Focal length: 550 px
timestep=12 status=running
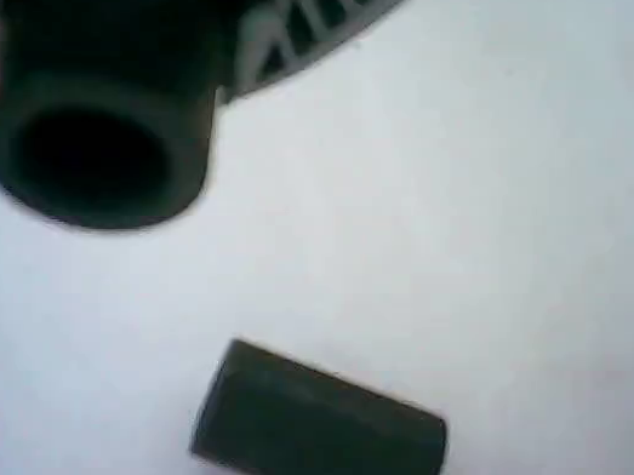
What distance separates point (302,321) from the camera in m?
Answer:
0.235
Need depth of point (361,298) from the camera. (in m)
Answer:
0.228
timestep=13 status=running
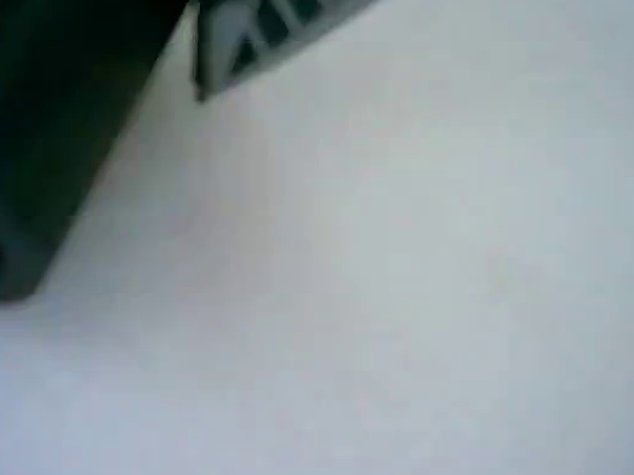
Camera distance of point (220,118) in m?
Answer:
0.128
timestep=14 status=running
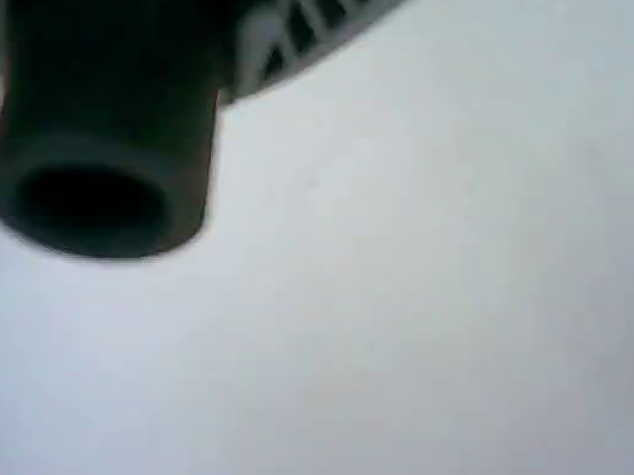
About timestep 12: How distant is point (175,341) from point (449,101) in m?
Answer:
0.153
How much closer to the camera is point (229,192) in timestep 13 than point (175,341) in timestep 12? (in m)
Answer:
0.109
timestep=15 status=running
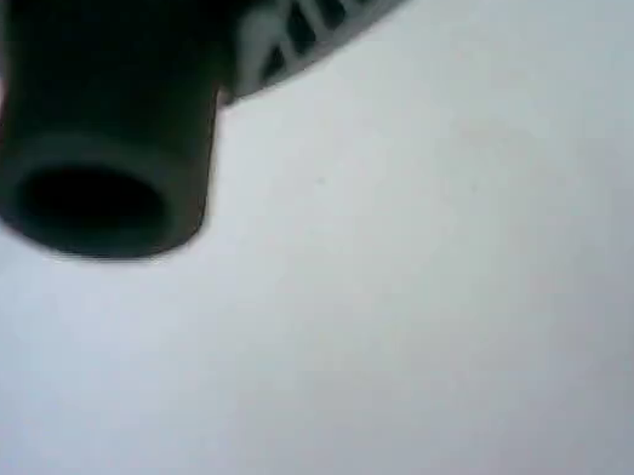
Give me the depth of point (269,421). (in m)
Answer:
0.245
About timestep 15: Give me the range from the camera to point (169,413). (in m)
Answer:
0.254
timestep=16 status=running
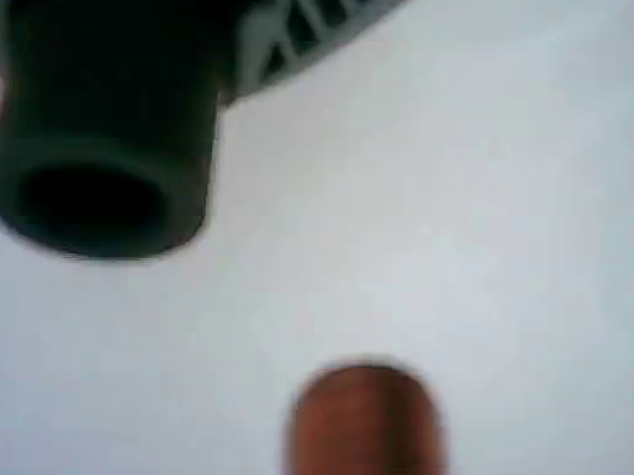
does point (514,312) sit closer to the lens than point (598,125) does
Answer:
yes
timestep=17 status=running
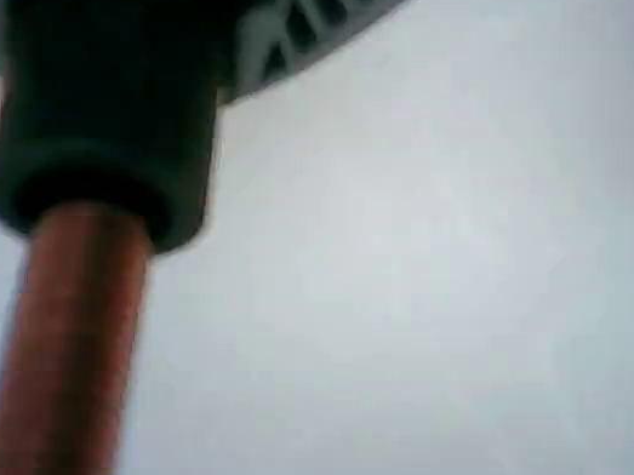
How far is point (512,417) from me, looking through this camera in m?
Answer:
0.243
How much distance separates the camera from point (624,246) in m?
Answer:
0.255
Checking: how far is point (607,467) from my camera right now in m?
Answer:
0.236
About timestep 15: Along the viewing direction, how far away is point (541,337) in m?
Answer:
0.214
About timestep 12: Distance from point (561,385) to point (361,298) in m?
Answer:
0.094
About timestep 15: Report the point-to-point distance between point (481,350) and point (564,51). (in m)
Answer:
0.115
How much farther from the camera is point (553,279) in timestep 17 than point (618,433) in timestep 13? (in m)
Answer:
0.097
